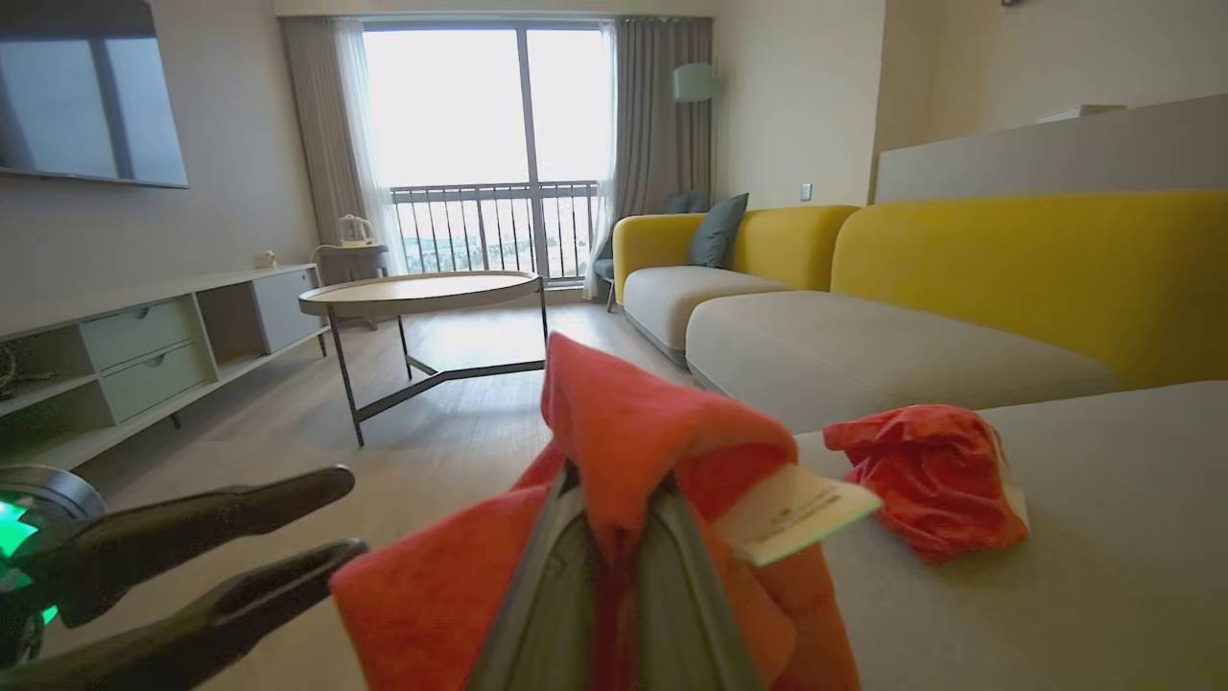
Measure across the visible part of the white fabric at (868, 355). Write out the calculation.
Real size ~ 97.1 cm
Edge pixels: (692, 370), (1039, 342)
Size in pixels = sqrt((1039 - 692)**2 + (370 - 342)**2) = 348 px
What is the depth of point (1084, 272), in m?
0.925
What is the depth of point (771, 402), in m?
1.184
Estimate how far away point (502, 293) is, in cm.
149.2
